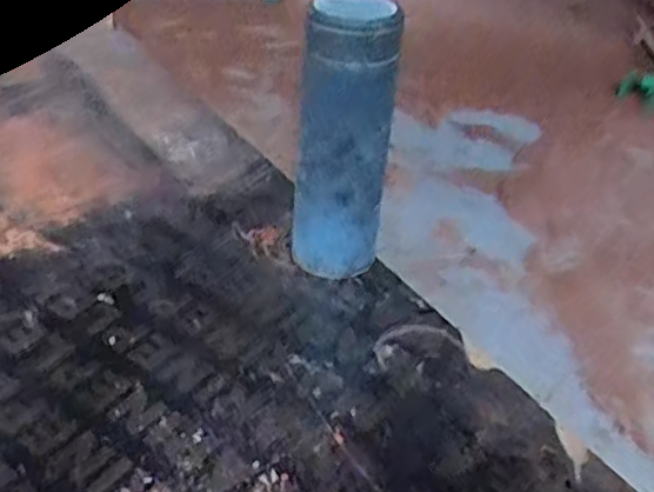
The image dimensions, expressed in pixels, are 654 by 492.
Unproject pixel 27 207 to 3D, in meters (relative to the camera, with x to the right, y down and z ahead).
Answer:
(-0.264, -0.034, 0.651)

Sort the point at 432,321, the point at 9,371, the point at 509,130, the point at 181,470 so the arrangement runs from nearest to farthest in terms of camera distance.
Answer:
1. the point at 181,470
2. the point at 9,371
3. the point at 432,321
4. the point at 509,130

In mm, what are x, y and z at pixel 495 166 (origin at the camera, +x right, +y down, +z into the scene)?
(479, -225, 2130)

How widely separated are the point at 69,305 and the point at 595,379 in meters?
1.185

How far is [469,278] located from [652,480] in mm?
491

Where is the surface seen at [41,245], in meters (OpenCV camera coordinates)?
(-0.235, -0.001, 0.609)

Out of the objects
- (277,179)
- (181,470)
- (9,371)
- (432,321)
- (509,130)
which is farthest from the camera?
(509,130)

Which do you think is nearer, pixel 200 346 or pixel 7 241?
pixel 200 346

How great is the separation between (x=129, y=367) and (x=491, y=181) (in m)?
1.805

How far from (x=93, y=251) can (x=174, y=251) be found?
66mm

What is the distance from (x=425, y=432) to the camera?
0.483 m

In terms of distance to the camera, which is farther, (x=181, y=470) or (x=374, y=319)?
(x=374, y=319)

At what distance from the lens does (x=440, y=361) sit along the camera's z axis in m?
0.533

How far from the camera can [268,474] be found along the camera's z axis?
17.66 inches

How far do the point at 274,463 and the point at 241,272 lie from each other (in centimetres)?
18.8

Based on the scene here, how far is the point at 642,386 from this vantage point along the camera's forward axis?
1.411 m

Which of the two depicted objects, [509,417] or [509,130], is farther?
[509,130]

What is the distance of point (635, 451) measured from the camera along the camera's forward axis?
4.403 ft

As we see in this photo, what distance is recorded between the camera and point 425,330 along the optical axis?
1.817 ft

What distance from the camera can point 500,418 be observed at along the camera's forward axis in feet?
1.630

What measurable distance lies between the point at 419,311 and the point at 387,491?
0.538ft

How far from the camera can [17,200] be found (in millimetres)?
662

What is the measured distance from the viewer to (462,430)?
0.488 metres
